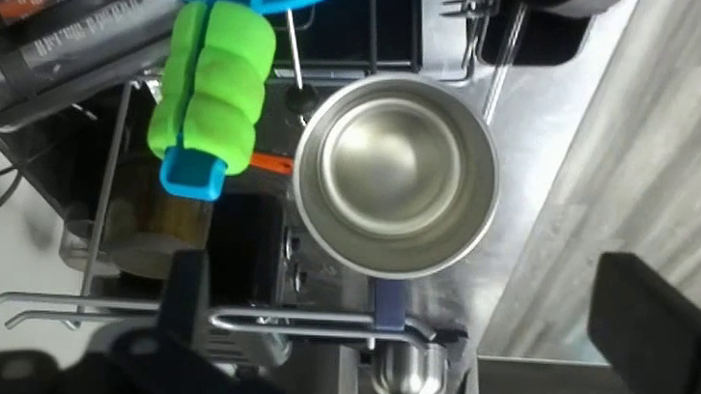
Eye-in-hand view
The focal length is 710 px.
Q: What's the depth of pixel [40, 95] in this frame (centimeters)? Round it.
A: Approx. 41 centimeters.
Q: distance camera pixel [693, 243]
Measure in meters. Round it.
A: Approx. 3.42 meters.
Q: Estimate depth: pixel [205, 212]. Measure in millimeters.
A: Approx. 747 millimeters.
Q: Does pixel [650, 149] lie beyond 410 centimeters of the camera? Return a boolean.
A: False
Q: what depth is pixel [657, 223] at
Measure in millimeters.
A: Approx. 3278 millimeters.
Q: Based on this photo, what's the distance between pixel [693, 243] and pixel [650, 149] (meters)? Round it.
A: Approx. 0.88 meters.
